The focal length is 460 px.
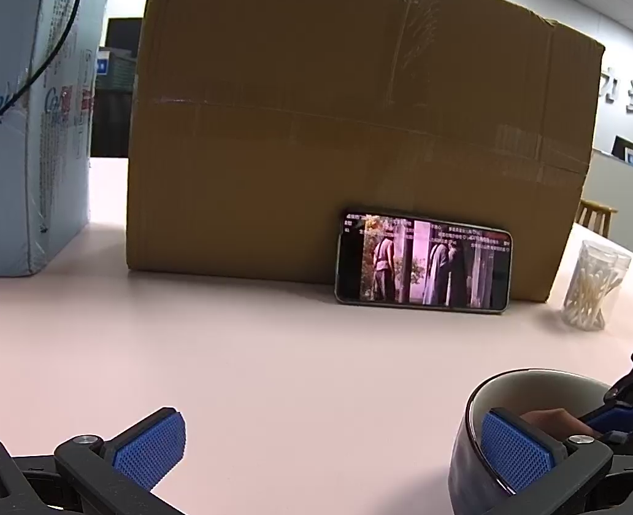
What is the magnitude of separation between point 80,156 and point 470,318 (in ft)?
1.352

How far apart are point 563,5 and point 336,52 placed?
16.167 ft

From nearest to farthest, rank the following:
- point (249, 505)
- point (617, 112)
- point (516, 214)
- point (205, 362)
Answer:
1. point (249, 505)
2. point (205, 362)
3. point (516, 214)
4. point (617, 112)

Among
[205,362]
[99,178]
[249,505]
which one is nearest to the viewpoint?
[249,505]

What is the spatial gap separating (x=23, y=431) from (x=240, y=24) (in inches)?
12.45

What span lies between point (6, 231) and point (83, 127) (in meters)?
0.143

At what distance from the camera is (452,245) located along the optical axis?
1.301ft

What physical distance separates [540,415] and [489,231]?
0.867 ft

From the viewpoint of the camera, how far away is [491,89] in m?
0.369

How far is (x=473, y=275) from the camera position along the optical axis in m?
0.400

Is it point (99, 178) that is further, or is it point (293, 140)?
point (99, 178)

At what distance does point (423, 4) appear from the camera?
340 millimetres

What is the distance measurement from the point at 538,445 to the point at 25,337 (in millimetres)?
297

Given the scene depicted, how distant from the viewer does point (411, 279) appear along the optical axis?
390mm

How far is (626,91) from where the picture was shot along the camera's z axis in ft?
13.420

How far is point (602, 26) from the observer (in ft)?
12.546

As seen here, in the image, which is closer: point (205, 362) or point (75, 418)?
point (75, 418)

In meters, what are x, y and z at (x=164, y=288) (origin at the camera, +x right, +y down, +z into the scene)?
(-0.124, 0.024, 0.361)

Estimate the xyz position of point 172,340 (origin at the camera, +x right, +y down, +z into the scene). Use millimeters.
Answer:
(-95, 53, 287)

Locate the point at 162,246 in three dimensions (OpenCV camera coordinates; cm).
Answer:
(-13.2, -1.1, 38.0)

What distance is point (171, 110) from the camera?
0.340 meters

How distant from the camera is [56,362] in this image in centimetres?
24.0

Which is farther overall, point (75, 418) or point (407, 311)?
point (407, 311)
